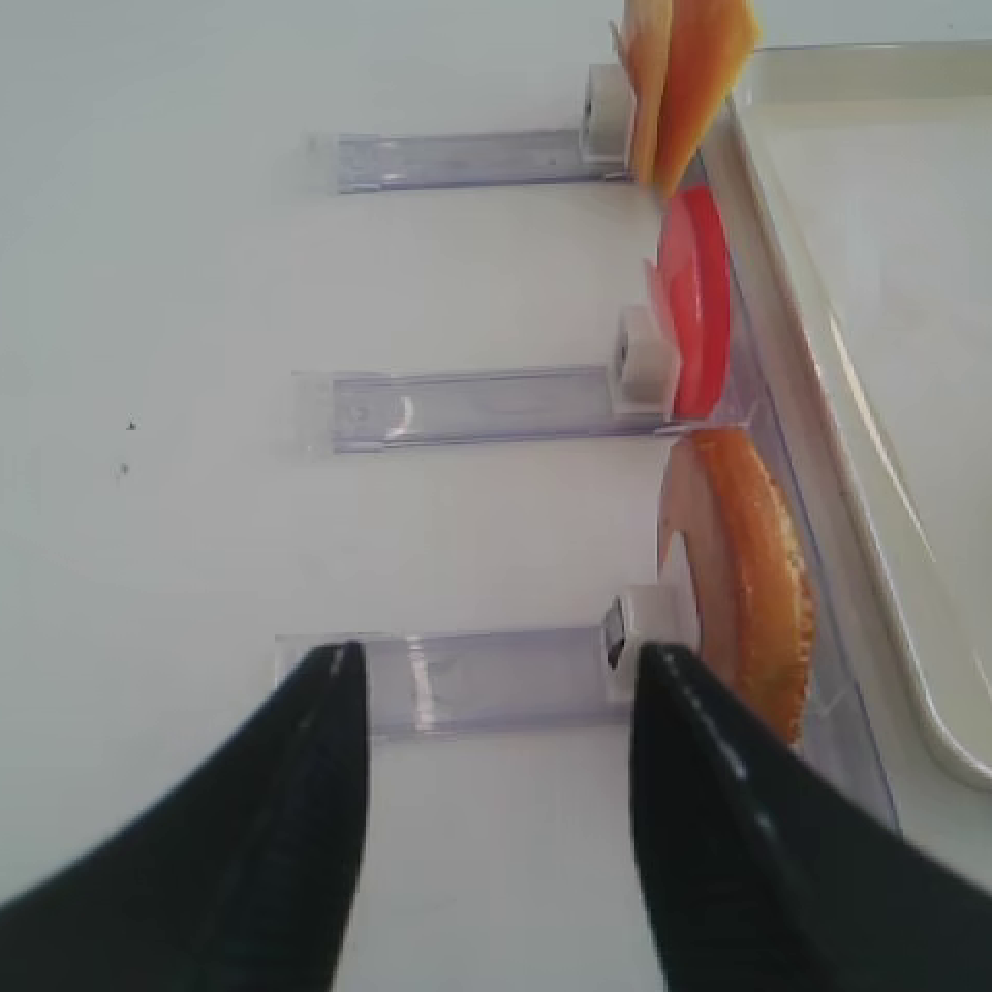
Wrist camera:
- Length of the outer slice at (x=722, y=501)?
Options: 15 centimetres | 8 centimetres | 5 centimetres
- 8 centimetres
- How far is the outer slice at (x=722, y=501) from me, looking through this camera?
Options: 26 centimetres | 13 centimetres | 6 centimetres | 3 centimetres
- 26 centimetres
